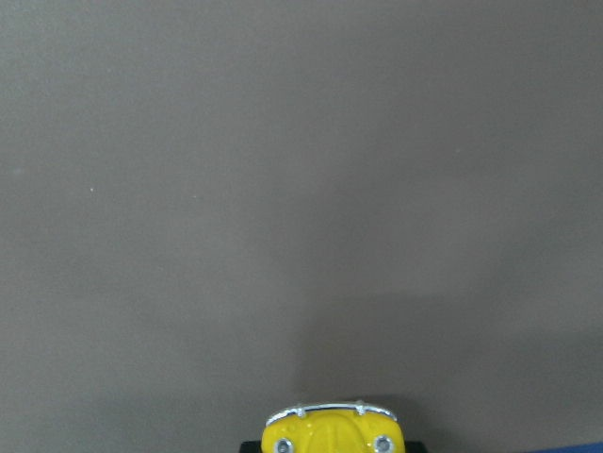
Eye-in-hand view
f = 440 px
Point (x=190, y=187) — depth? Tell me briefly. Answer: Roughly 16.3 centimeters.
What distance separates point (x=574, y=358) from the camera? Tell me briefly. Answer: Around 18.0 centimeters.
Depth of point (x=478, y=195) from the viewer? Tell me briefly. Answer: I'd say 16.9 centimeters.
